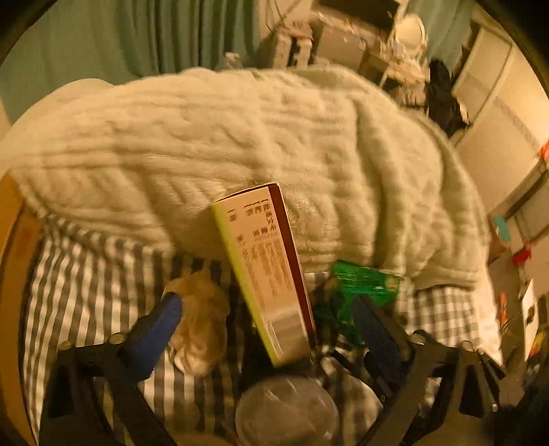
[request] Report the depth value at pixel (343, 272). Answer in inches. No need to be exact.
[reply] 7 in.
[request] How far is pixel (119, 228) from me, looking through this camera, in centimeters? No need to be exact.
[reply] 15 cm.
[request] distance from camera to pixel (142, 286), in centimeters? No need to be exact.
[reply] 17 cm.
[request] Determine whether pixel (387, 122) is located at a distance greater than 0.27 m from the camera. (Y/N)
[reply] N.
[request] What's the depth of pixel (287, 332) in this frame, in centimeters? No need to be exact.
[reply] 10 cm.
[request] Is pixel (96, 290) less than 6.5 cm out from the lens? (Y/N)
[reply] N.
